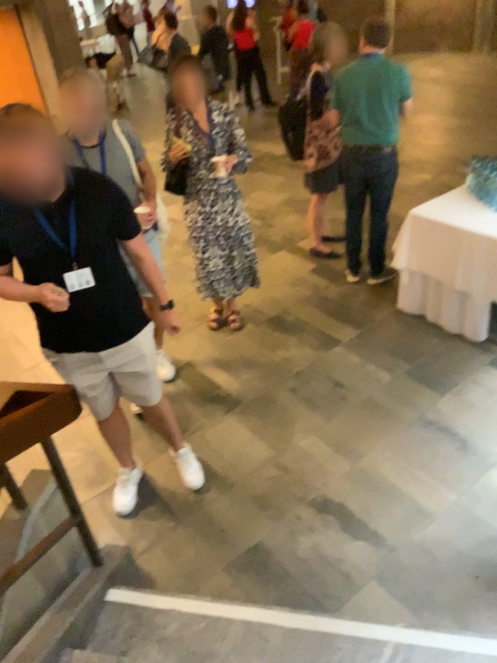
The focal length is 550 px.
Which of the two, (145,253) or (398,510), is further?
(398,510)

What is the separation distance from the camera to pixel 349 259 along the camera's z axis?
4.10m

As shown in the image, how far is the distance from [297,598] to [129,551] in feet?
2.50

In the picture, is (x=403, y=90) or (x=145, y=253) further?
(x=403, y=90)

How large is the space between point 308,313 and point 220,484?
4.95ft

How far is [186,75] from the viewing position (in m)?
3.05

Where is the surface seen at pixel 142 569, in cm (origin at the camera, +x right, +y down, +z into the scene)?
(-44, 104, 231)

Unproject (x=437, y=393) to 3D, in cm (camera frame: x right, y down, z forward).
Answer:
(104, 38, 300)

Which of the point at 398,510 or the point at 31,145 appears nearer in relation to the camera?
the point at 31,145

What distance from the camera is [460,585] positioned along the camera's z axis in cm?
212

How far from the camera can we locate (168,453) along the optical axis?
9.25 ft

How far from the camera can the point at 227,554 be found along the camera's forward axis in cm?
236

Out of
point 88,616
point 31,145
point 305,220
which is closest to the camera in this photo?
point 31,145

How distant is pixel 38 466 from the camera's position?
81.9 inches

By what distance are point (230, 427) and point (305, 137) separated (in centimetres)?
219

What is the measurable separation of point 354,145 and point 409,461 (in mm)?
2131

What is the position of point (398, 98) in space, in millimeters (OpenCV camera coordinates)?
(954, -1423, 3443)

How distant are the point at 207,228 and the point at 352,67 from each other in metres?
1.38

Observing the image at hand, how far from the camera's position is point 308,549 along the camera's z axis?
2.33 metres

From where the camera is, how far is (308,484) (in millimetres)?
2623

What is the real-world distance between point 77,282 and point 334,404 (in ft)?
5.44

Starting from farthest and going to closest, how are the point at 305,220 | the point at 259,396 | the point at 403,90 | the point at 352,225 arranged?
the point at 305,220
the point at 352,225
the point at 403,90
the point at 259,396

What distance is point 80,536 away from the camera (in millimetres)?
2260
